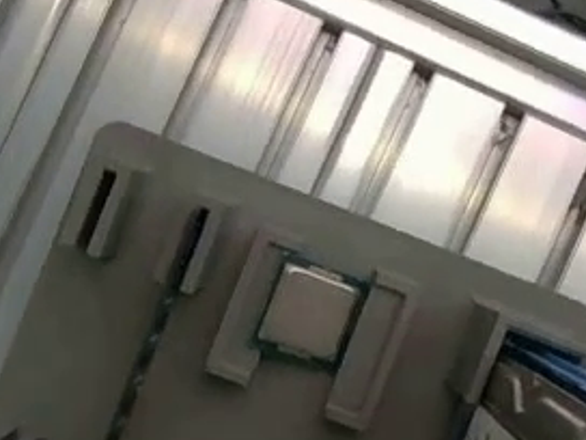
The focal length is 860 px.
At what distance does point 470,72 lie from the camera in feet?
1.115

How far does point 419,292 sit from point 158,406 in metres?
0.109

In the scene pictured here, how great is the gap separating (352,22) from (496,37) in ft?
0.192

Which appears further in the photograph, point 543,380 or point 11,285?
point 11,285

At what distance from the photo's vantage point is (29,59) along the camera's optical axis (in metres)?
0.342

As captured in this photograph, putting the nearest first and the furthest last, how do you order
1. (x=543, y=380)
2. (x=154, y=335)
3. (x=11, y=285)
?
(x=543, y=380) → (x=154, y=335) → (x=11, y=285)

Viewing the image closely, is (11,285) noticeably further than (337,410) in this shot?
Yes

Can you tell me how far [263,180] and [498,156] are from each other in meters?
0.096

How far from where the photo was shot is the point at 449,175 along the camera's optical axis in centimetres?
34.0

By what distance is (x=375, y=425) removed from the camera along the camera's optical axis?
1.078ft

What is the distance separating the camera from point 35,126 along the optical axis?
0.342 meters

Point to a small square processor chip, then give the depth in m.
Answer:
[300,309], 0.321 m

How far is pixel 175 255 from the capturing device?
307mm

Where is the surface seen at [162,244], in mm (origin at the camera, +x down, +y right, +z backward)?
(9, -50, -329)

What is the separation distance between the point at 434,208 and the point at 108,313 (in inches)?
5.25

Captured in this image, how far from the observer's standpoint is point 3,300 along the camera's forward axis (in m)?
0.341

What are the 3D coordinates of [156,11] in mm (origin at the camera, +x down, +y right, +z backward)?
(-83, -54, -342)

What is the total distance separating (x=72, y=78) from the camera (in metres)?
0.342
